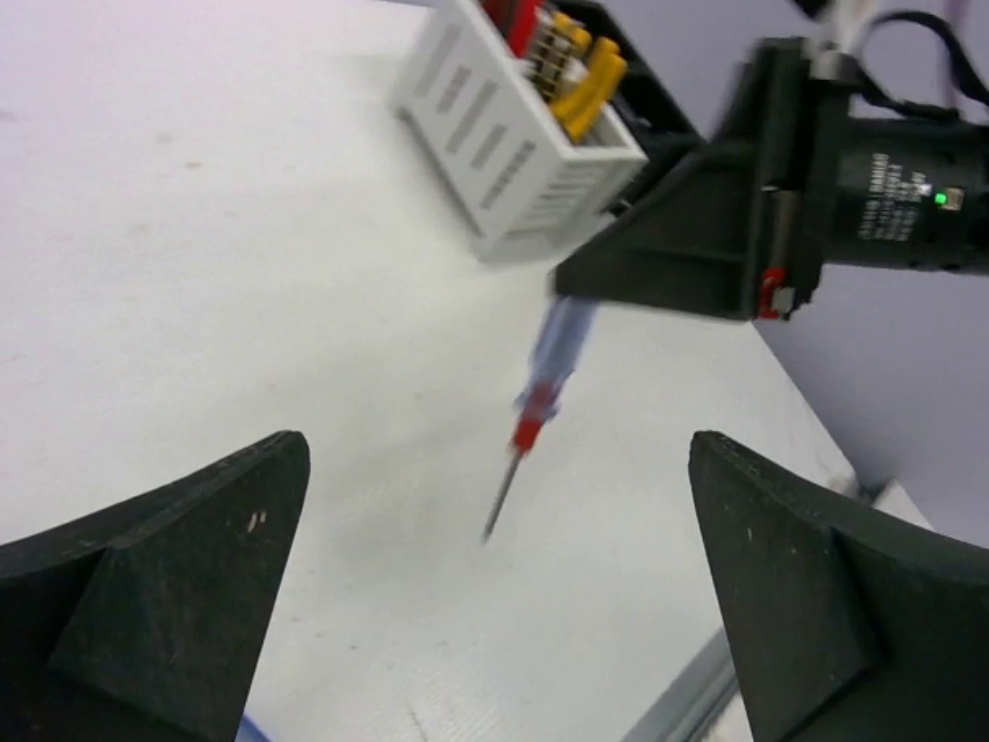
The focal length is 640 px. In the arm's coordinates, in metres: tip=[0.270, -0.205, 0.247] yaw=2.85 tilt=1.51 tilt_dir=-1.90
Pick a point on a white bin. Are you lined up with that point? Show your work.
White bin: pixel (493, 139)
Where the gripper would land if it went straight down: (262, 646)
Gap right in the picture ≈ 0.077 m
Gap up in the picture ≈ 0.379 m
Picture right, in the arm's axes = (cos(yaw), sin(yaw)) = (cos(2.85), sin(2.85)) = (-0.958, 0.287)
Picture up, in the arm's axes = (-sin(yaw), cos(yaw)) = (-0.287, -0.958)
Move = gap right · picture right + gap up · picture up = 0.077 · (-0.958, 0.287) + 0.379 · (-0.287, -0.958) = (-0.183, -0.341) m
Target = tip + move = (0.270, -0.205) + (-0.183, -0.341) = (0.087, -0.546) m
Length of the move = √((-0.183)² + (-0.341)²) = 0.387 m
Lined up (within 0.02 m)? 0.387 ≥ 0.02, so no
